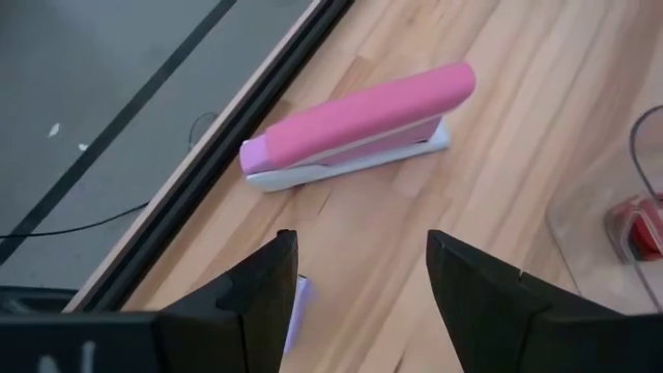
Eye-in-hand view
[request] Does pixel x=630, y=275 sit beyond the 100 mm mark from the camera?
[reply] Yep
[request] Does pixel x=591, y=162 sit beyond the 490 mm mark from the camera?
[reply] Nope
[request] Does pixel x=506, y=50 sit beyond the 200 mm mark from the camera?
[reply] Yep
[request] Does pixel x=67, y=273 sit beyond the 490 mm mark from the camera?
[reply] Yep
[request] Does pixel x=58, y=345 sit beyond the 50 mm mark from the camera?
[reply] Nope
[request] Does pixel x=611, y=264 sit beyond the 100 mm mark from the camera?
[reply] Yep
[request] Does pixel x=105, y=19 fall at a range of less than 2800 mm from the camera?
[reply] Yep
